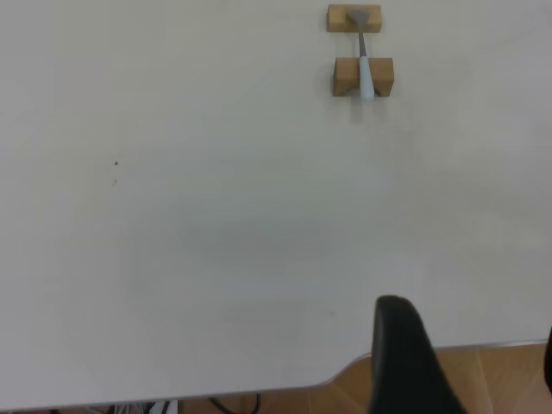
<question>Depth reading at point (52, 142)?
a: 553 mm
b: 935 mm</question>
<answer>a</answer>
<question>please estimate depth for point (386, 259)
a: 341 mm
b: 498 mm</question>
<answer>b</answer>
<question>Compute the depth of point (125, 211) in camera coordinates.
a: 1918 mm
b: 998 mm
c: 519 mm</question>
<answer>c</answer>
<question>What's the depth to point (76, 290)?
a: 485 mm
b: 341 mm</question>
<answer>a</answer>
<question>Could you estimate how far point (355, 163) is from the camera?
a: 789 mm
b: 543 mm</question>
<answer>b</answer>
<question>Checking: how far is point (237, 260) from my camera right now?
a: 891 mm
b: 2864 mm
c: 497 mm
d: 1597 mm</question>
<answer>c</answer>
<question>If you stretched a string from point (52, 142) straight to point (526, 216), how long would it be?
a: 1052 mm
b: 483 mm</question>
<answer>b</answer>
